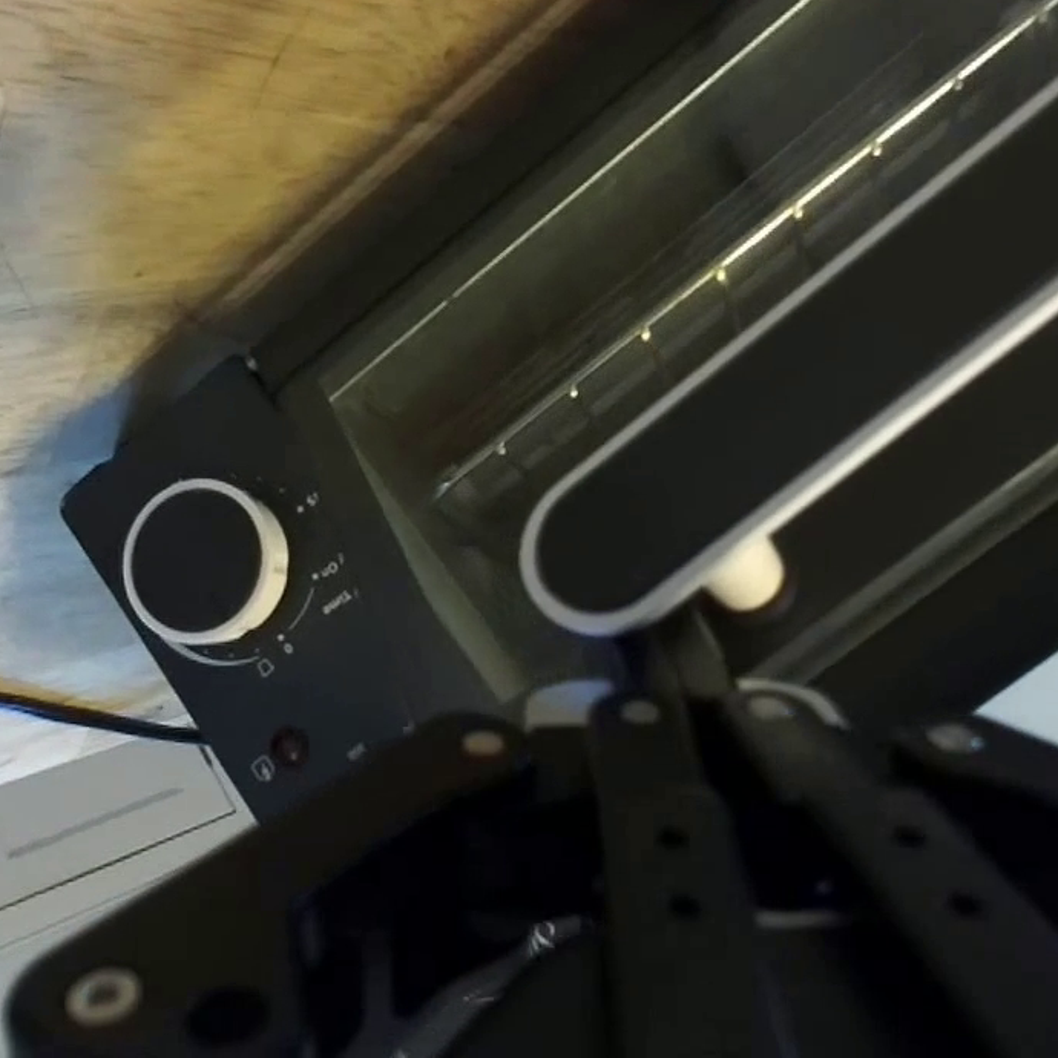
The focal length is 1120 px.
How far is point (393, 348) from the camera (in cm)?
30.5
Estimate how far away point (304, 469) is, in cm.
29.8
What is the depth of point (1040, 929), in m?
0.085
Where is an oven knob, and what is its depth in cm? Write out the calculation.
Position in the image: (204, 565)
Edge pixels: (205, 479), (205, 644)
Size in pixels = 644 - 479 = 165 px
Actual size ≈ 4.3 cm
Depth = focal length * actual size / size in pixels = 1120 * 4.3 / 165 = 29.2 cm
